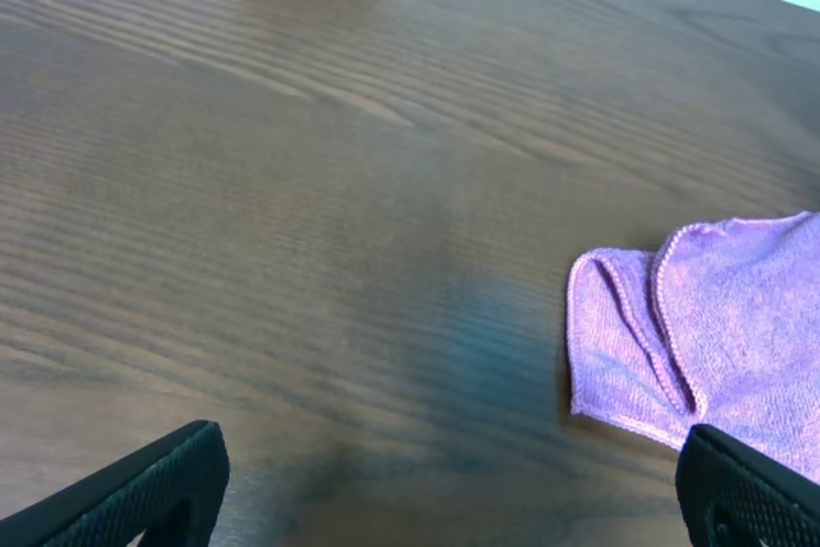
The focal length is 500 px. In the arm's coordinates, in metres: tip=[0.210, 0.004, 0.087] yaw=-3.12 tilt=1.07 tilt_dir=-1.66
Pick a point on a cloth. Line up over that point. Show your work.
Cloth: pixel (750, 331)
Spot straight below the gripper: (388, 523)
Gap right in the picture ≈ 0.181 m
Gap up in the picture ≈ 0.096 m
Picture right, in the arm's axes = (cos(yaw), sin(yaw)) = (cos(-3.12), sin(-3.12)) = (-1.000, -0.022)
Picture up, in the arm's axes = (-sin(yaw), cos(yaw)) = (0.022, -1.000)
Move = gap right * picture right + gap up * picture up = 0.181 * (-1.000, -0.022) + 0.096 * (0.022, -1.000) = (-0.179, -0.100) m
Goal = tip + move = (0.210, 0.004) + (-0.179, -0.100) = (0.031, -0.096) m
Distance to move = sqrt((-0.179)^2 + (-0.100)^2) = 0.205 m
Lined up before the move (within 0.02 m)? 0.205 >= 0.02, so no
